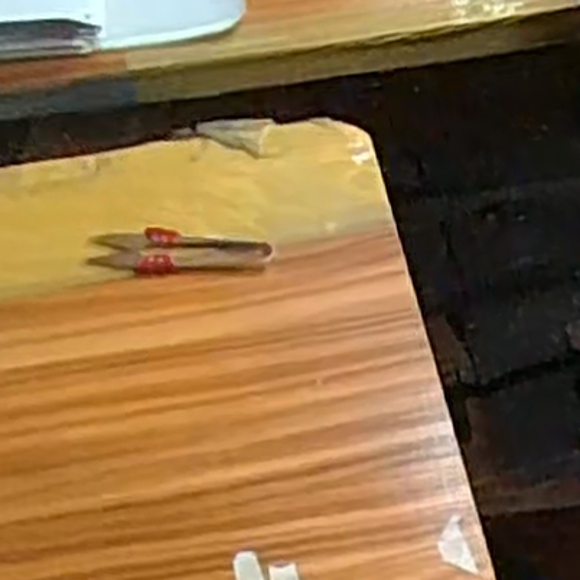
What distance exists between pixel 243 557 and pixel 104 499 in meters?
0.072

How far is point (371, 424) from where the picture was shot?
0.552 metres

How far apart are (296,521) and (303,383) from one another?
0.076m

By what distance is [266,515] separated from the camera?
1.728ft

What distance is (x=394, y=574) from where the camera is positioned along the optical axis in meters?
0.507

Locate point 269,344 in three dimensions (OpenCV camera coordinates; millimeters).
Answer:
(-11, 28, 585)

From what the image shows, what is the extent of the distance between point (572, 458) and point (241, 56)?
82.8cm

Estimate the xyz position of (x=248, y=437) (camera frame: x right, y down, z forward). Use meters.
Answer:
(-0.020, 0.072, 0.550)

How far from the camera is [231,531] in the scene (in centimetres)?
52.2

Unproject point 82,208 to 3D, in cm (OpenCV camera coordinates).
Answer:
(-11.8, -4.6, 63.7)

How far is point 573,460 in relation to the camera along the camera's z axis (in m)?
1.377

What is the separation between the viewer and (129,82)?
729 millimetres

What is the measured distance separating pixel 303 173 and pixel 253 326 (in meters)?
0.109

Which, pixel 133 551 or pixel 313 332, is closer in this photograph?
pixel 133 551

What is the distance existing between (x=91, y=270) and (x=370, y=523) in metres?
0.209

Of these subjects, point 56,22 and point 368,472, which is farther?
point 56,22

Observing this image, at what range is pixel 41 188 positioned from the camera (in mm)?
650

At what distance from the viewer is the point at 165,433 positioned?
55.4 centimetres

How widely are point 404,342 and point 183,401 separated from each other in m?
0.116

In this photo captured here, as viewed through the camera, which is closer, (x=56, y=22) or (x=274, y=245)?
(x=274, y=245)

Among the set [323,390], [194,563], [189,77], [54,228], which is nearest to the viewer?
[194,563]

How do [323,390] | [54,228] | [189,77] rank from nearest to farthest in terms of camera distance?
[323,390]
[54,228]
[189,77]

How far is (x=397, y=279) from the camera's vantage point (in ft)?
1.986
